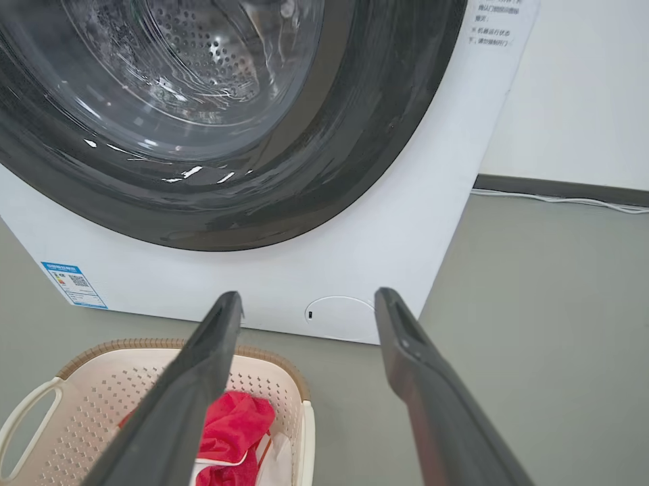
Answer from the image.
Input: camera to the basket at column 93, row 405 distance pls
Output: 0.396 m or so.
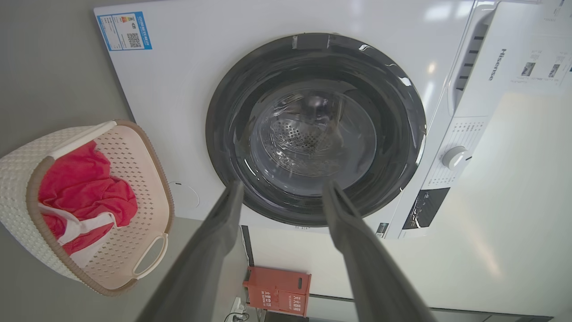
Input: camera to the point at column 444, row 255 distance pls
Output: 1.289 m or so.
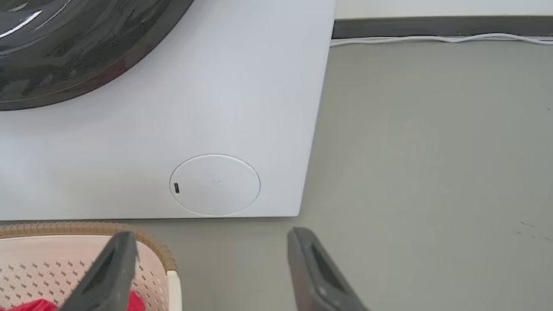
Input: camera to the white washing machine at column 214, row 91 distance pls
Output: 0.388 m or so.
